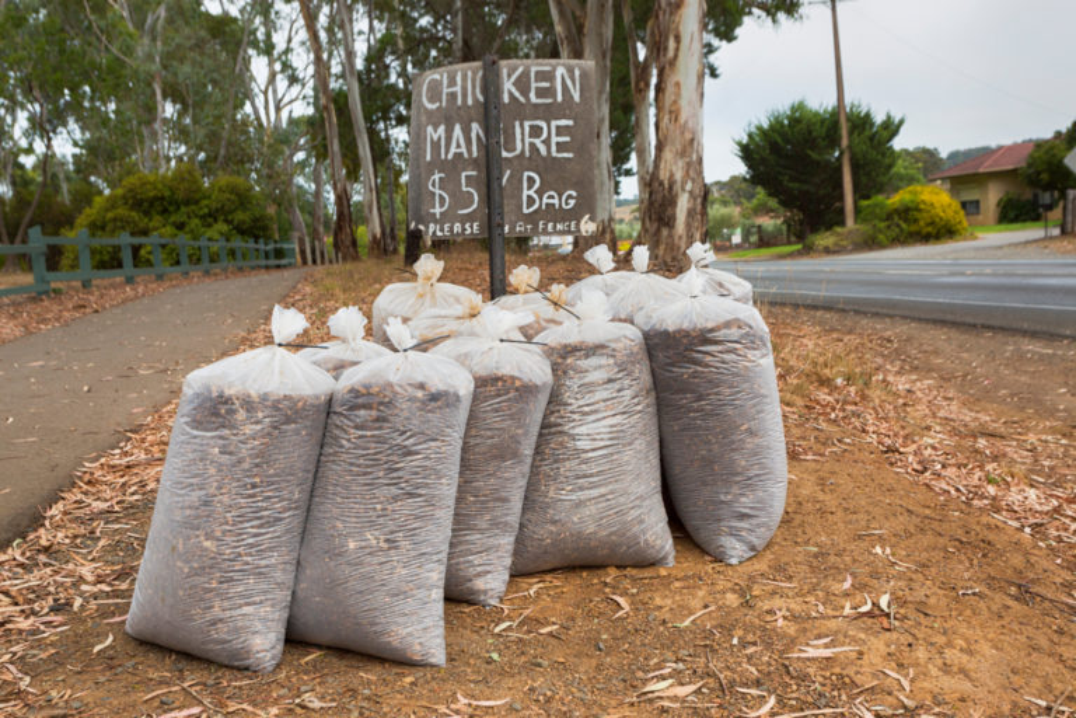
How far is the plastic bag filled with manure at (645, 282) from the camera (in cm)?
314.8
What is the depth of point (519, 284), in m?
3.118
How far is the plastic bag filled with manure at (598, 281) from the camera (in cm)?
333.8
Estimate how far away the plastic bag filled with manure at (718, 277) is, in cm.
335.7
